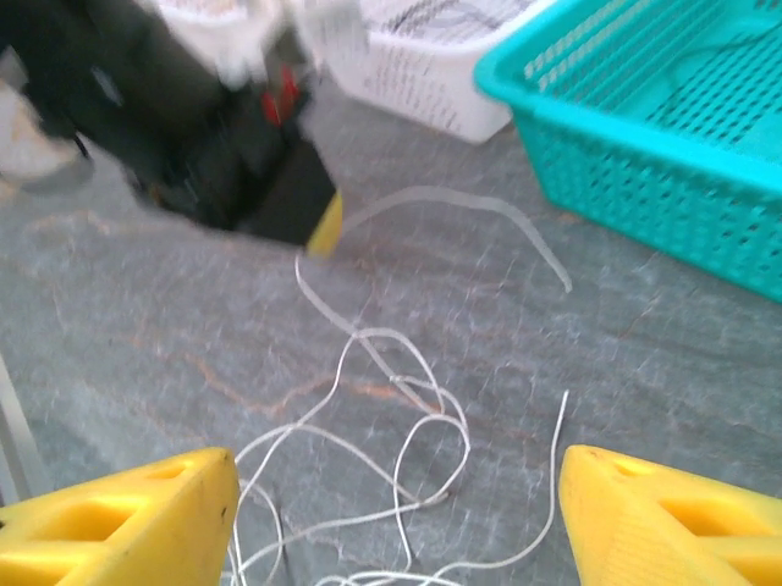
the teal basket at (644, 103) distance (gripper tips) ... 394 mm.
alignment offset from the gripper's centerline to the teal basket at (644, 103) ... Right by 199 mm, then up by 41 mm.
